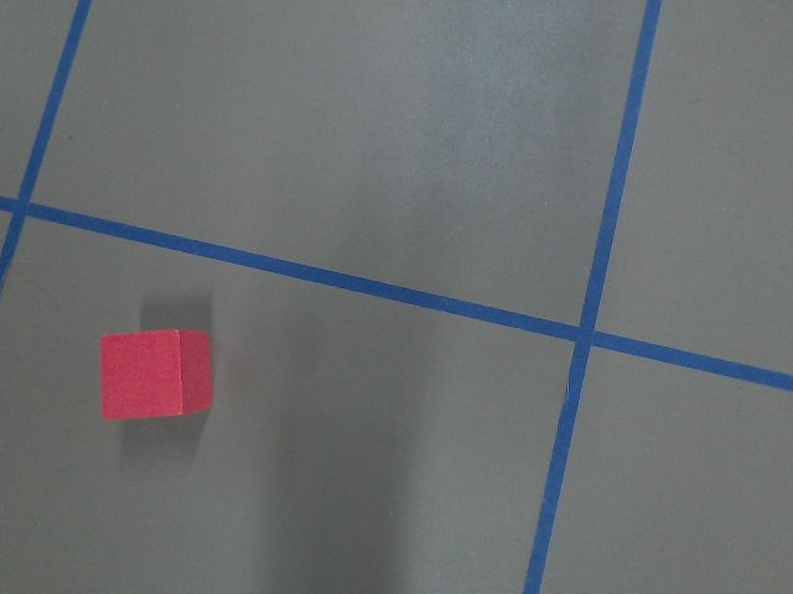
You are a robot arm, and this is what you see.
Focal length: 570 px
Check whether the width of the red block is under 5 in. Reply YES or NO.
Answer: YES
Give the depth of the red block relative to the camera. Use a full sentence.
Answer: From the lens, the red block is about 13.3 in away.
